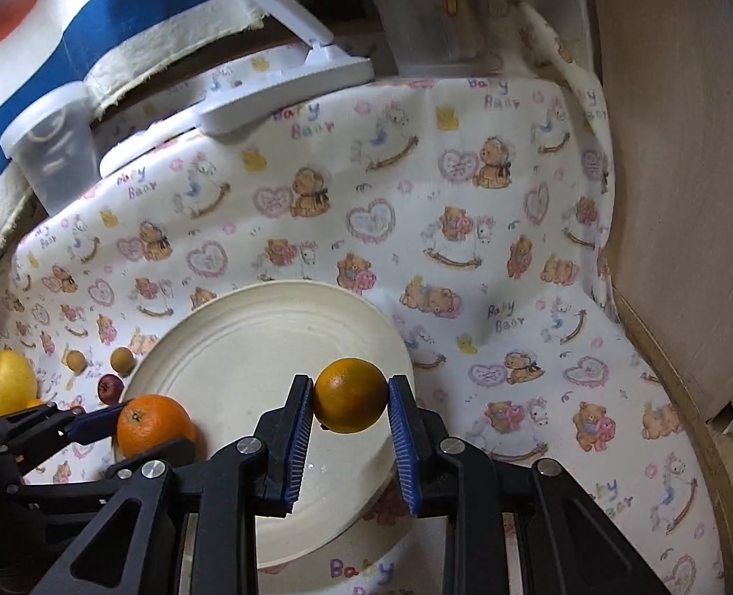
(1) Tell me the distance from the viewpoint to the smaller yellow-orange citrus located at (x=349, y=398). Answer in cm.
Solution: 11.1
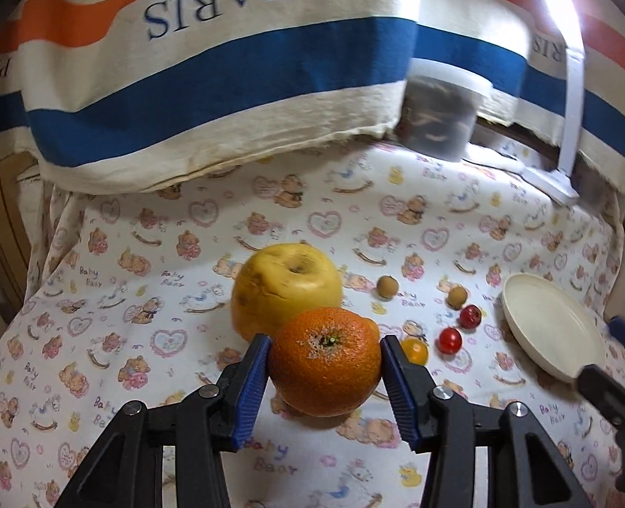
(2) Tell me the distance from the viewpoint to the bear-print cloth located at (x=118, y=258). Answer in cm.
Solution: 27.6
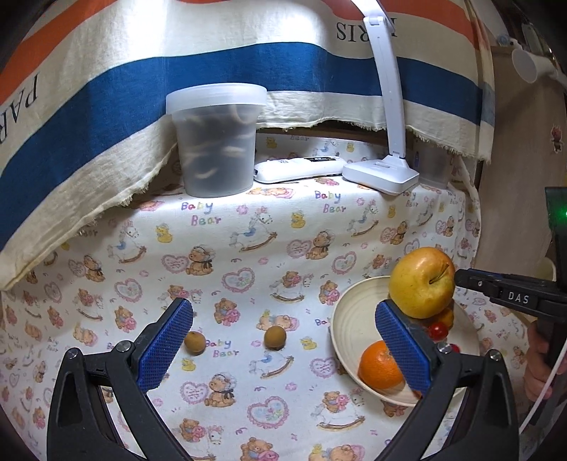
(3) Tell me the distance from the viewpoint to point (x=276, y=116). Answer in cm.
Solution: 23.0
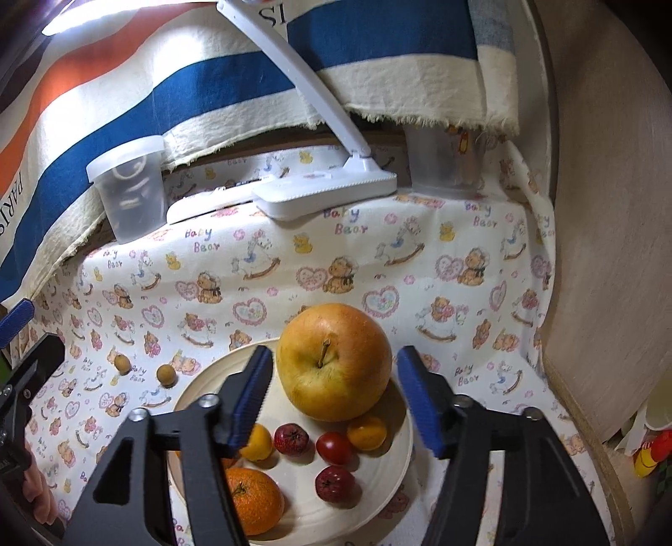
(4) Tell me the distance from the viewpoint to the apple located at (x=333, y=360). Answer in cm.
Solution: 15.6
